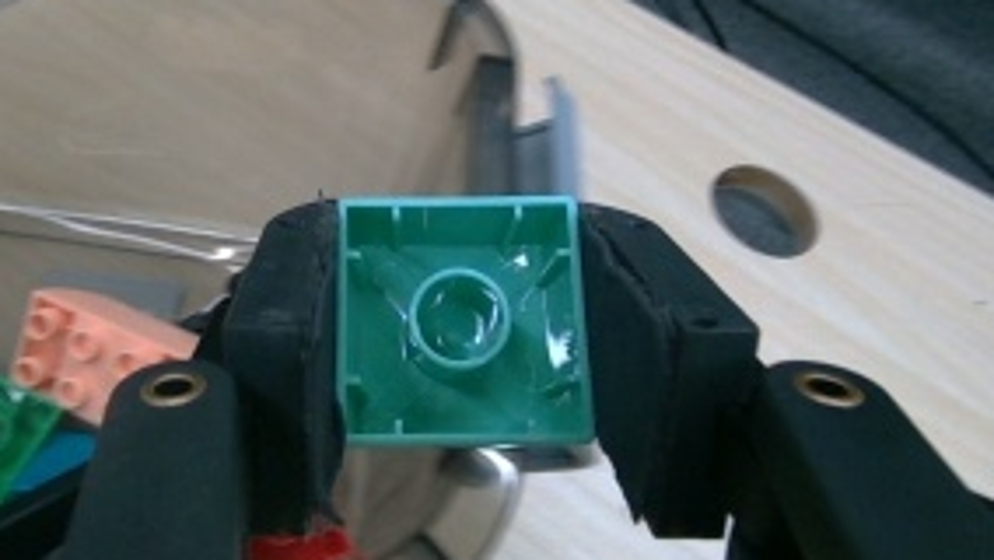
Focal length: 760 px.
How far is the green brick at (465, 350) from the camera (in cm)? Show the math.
Physical span ≈ 3.1 cm
Edges: (465, 201), (465, 446)
Apparent span = 446 − 201 = 245 px
Depth = focal length × physical span ÷ apparent span = 760 × 3.1 ÷ 245 = 9.6 cm
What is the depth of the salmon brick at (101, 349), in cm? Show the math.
Physical span ≈ 3.8 cm
Edges: (76, 414), (120, 303)
Apparent span = √((120 − 76)² + (414 − 303)²) = 119 px
Depth = focal length × physical span ÷ apparent span = 760 × 3.8 ÷ 119 = 24.3 cm
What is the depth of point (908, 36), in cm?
148.1
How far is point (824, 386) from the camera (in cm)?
6.9
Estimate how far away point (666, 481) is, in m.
0.075
